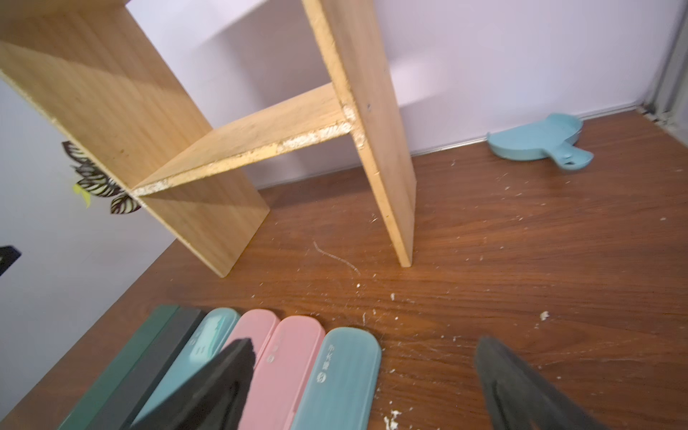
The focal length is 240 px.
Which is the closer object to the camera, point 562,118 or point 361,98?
point 361,98

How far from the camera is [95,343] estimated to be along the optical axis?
52.6cm

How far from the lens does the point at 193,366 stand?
0.36m

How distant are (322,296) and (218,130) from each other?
0.38 m

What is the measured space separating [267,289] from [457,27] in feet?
1.82

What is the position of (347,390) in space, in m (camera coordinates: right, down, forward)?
(-0.009, 0.170, 0.251)

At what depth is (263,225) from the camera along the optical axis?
1.989 feet

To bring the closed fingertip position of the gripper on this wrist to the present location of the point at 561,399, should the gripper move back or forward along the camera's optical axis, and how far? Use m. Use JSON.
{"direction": "back", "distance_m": 0.034}

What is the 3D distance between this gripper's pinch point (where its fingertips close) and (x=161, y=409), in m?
0.06

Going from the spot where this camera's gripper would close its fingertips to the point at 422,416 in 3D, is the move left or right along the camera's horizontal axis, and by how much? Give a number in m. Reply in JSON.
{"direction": "right", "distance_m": 0.062}

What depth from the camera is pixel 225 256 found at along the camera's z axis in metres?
0.52

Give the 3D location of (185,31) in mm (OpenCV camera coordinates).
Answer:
(-384, -388, 538)

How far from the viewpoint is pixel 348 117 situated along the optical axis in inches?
8.73

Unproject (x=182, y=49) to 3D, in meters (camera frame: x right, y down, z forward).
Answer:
(-0.413, -0.369, 0.568)

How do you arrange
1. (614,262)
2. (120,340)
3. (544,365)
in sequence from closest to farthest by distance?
(544,365) → (614,262) → (120,340)

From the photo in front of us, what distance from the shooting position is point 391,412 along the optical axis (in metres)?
0.24

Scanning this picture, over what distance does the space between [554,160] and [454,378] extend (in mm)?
324

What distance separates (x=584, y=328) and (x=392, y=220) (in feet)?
0.68

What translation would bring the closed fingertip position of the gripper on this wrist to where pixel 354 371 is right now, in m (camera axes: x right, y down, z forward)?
(-0.002, 0.106, 0.166)

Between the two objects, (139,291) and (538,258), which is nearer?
(538,258)

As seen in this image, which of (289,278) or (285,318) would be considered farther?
(289,278)

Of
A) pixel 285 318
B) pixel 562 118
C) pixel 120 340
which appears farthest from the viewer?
pixel 120 340

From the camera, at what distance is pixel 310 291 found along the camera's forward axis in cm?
39.3

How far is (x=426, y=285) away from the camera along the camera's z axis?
32.0cm

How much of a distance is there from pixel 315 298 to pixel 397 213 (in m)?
0.18

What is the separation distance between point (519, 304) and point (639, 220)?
0.571ft

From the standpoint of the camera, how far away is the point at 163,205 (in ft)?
1.37
